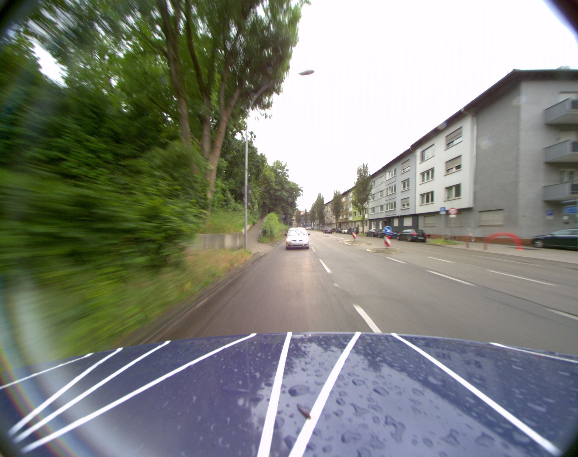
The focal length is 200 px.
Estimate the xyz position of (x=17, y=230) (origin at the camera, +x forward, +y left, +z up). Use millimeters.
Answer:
(2521, 3390, 0)

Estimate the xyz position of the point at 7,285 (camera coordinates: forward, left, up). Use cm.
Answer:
(242, 338, -65)

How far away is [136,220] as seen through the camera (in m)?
4.19

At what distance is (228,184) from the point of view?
21896 mm

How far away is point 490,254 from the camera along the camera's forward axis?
12.4m

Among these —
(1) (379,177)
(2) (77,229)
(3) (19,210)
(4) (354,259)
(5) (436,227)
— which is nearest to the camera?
(3) (19,210)

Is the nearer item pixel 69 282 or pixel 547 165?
pixel 69 282

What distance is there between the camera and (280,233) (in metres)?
29.9

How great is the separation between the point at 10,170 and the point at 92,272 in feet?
37.6

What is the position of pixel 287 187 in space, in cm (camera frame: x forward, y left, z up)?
(3988, 44, 850)

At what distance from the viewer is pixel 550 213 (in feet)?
51.3

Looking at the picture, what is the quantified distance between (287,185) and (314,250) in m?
29.1

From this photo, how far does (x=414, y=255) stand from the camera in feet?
35.1

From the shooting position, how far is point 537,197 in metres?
15.7

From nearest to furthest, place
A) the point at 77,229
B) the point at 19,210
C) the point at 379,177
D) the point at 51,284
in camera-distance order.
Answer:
the point at 19,210 → the point at 51,284 → the point at 77,229 → the point at 379,177

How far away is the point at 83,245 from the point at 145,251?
1154mm

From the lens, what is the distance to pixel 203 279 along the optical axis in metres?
5.39

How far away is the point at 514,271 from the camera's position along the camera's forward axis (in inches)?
271

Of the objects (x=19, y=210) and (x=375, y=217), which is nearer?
(x=19, y=210)

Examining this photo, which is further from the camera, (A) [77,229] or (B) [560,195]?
(B) [560,195]

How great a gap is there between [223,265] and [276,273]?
1912 mm

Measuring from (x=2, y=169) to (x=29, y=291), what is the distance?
11.6 meters

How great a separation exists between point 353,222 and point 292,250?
5086 cm
